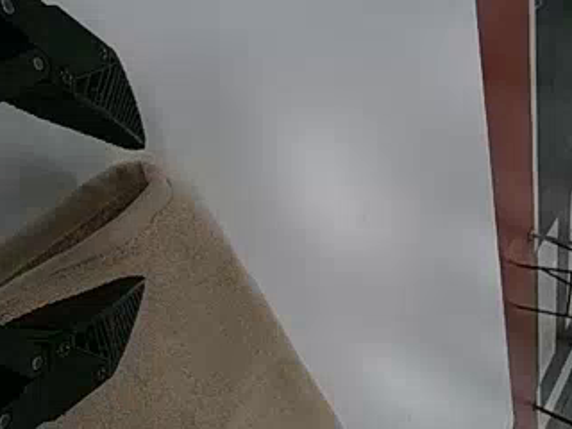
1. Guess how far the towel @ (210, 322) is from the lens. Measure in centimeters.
about 26.6 centimeters
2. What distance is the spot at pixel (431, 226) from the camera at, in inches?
about 18.5 inches
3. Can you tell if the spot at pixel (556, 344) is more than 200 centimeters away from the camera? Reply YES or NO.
YES
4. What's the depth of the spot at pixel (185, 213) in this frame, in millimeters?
about 236 millimeters
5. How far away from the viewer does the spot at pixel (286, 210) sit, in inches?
about 12.0 inches
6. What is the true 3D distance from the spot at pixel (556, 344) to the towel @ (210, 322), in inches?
about 231.6 inches
